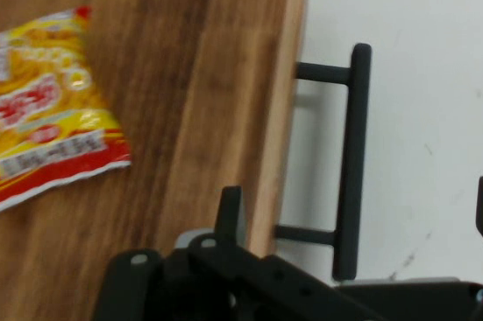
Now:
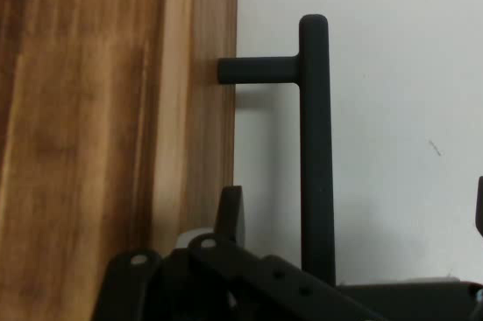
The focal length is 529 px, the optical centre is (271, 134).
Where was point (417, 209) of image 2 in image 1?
[414, 185]
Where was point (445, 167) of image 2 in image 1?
[436, 161]
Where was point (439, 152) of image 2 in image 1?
[433, 151]
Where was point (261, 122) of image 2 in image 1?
[314, 116]
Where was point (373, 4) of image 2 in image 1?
[398, 51]
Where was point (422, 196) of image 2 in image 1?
[418, 177]
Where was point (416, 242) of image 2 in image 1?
[411, 206]
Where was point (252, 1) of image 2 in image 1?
[315, 37]
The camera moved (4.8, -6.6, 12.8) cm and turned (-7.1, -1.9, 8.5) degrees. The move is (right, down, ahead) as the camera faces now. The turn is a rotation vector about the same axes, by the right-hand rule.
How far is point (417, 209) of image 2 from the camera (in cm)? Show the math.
In image 1: (414, 185)
Lens distortion: small
Corrected for the turn = (414, 185) rotated by (7.1, 1.9, -8.5) degrees = (434, 97)
Disparity in y = 97 − 209 = -112 px
Pixels from centre = 97 − 134 = -37 px
Depth = (focal length × move down − pixels from centre × move ahead) ÷ disparity = (529 × (-6.6) − (-37) × 12.8) ÷ (-112) = (-3491.4 − (-473.6)) ÷ (-112) = -3017.8 ÷ (-112) = 26.9 cm
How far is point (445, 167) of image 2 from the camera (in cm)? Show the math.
In image 1: (436, 161)
Lens distortion: small
Corrected for the turn = (436, 161) rotated by (7.1, 1.9, -8.5) degrees = (453, 69)
Disparity in y = 69 − 167 = -98 px
Pixels from centre = 69 − 134 = -65 px
Depth = (focal length × move down − pixels from centre × move ahead) ÷ disparity = (529 × (-6.6) − (-65) × 12.8) ÷ (-98) = (-3491.4 − (-832)) ÷ (-98) = -2659.4 ÷ (-98) = 27.1 cm
